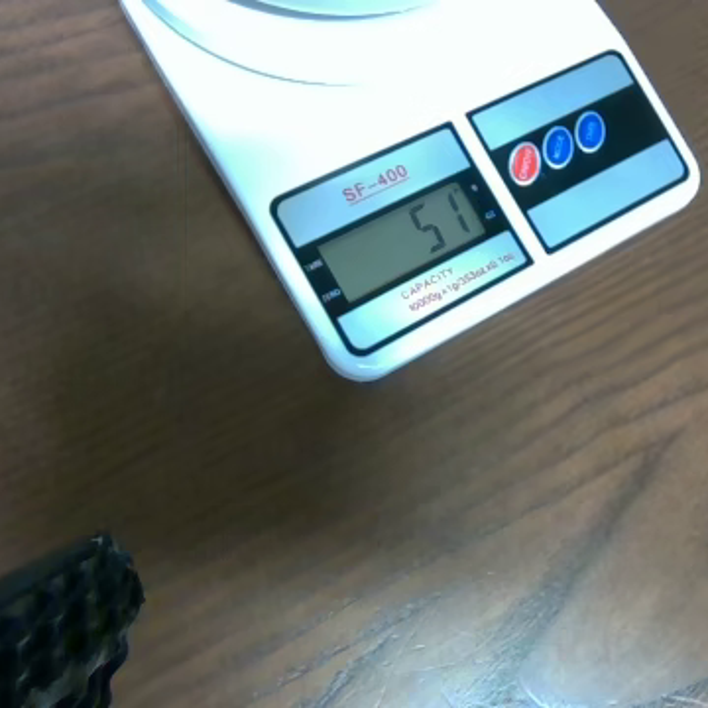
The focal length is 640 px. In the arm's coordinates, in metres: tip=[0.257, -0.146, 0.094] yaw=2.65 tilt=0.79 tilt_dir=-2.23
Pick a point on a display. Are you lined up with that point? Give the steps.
Display: at (433, 225)
Spot straight below the gripper: (385, 573)
Gap right in the image ~ 0.010 m
Gap up in the image ~ 0.106 m
Image right, in the arm's axes = (cos(yaw), sin(yaw)) = (cos(2.65), sin(2.65)) = (-0.882, 0.472)
Image up, in the arm's axes = (-sin(yaw), cos(yaw)) = (-0.472, -0.882)
Move = gap right * image right + gap up * image up = 0.010 * (-0.882, 0.472) + 0.106 * (-0.472, -0.882) = (-0.059, -0.089) m
Target = tip + move = (0.257, -0.146) + (-0.059, -0.089) = (0.198, -0.235) m
Length of the move = sqrt((-0.059)**2 + (-0.089)**2) = 0.107 m
Lined up (within 0.02 m)? 0.107 >= 0.02, so no
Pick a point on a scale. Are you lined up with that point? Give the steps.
Scale: at (447, 148)
Spot straight below the gripper: (385, 573)
Gap right in the image ~ 0.014 m
Gap up in the image ~ 0.133 m
Image right, in the arm's axes = (cos(yaw), sin(yaw)) = (cos(2.65), sin(2.65)) = (-0.882, 0.472)
Image up, in the arm's axes = (-sin(yaw), cos(yaw)) = (-0.472, -0.882)
Move = gap right * image right + gap up * image up = 0.014 * (-0.882, 0.472) + 0.133 * (-0.472, -0.882) = (-0.075, -0.111) m
Target = tip + move = (0.257, -0.146) + (-0.075, -0.111) = (0.182, -0.257) m
Length of the move = sqrt((-0.075)**2 + (-0.111)**2) = 0.134 m
Lined up (within 0.02 m)? 0.134 >= 0.02, so no
